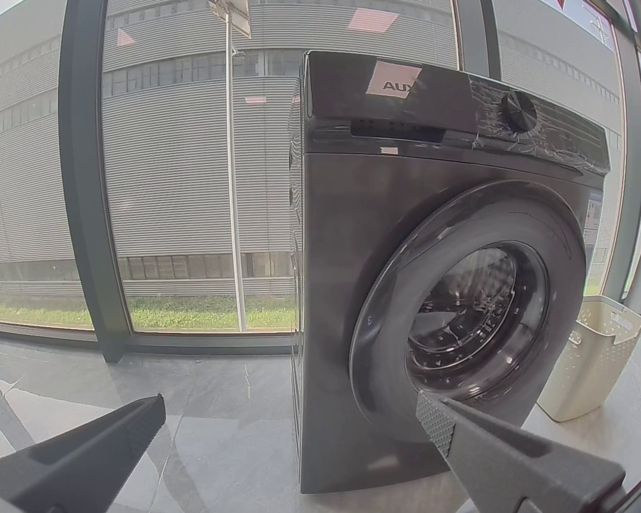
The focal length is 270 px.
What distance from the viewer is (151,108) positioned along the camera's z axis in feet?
2.55

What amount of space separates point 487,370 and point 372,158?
0.48 meters

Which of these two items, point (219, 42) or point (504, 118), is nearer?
point (504, 118)

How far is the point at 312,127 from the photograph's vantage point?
282 millimetres

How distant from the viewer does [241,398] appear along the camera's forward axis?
79.9 centimetres

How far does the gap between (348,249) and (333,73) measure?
206mm

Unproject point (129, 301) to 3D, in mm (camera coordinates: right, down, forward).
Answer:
(-810, 192, 963)

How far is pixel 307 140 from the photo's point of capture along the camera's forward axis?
0.946 ft

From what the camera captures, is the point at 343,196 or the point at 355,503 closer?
the point at 343,196

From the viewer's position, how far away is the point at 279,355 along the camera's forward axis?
3.421 feet

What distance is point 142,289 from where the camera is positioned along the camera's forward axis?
960 mm

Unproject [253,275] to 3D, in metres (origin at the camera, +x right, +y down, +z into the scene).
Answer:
(-0.256, 0.074, 1.017)

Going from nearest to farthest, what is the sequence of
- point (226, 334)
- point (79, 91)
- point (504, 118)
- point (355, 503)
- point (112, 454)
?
1. point (112, 454)
2. point (504, 118)
3. point (355, 503)
4. point (79, 91)
5. point (226, 334)

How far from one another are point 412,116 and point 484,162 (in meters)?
0.12

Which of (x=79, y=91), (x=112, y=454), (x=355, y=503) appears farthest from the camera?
(x=79, y=91)

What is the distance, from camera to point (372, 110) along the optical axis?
0.28 metres

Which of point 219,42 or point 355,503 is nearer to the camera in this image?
point 355,503

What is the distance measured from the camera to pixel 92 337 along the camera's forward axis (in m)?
0.92

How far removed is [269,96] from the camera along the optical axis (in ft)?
2.74

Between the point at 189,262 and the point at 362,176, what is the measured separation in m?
0.87

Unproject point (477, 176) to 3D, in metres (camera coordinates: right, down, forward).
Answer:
(0.209, -0.105, 0.328)

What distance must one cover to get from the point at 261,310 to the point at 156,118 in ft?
2.77

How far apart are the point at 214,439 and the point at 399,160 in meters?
0.81
